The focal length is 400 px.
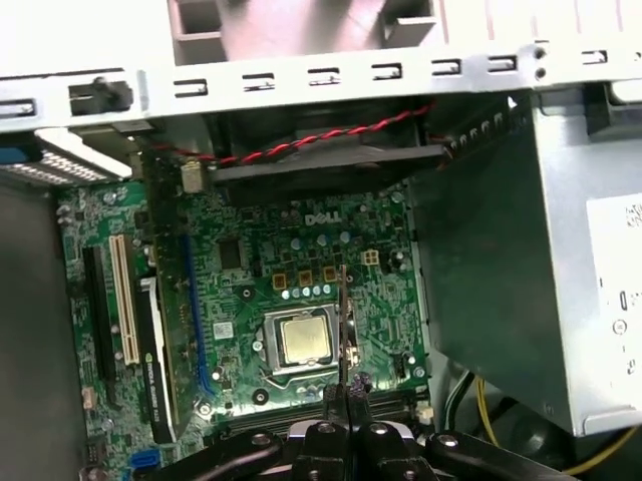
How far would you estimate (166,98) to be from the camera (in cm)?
12.8

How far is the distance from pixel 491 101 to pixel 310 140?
0.094 meters

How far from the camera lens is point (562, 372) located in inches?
6.33

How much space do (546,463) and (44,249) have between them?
0.404 meters

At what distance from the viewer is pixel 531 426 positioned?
31.8 centimetres

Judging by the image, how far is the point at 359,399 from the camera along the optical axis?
0.141 meters

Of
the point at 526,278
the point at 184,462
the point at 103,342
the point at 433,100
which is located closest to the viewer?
the point at 184,462

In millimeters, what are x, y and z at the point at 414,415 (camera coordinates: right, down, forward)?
(68, 124, 286)

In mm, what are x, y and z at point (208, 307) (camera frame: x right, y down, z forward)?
(-80, 44, 281)

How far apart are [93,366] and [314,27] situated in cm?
29.4

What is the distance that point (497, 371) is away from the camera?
0.702 ft

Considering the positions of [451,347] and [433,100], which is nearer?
[433,100]

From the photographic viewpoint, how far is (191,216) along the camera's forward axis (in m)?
0.281

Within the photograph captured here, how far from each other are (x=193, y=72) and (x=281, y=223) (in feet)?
0.543

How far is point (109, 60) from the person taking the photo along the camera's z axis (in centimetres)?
28.8

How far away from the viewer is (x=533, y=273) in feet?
0.564

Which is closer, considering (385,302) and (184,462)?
(184,462)
